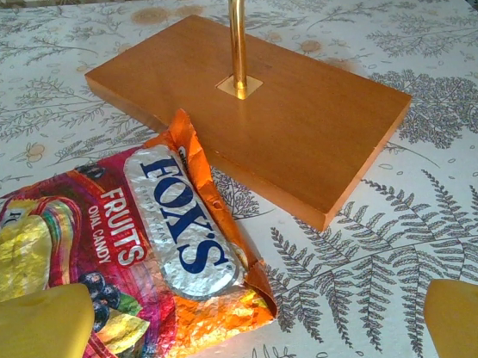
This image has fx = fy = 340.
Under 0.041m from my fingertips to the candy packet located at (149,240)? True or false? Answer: False.
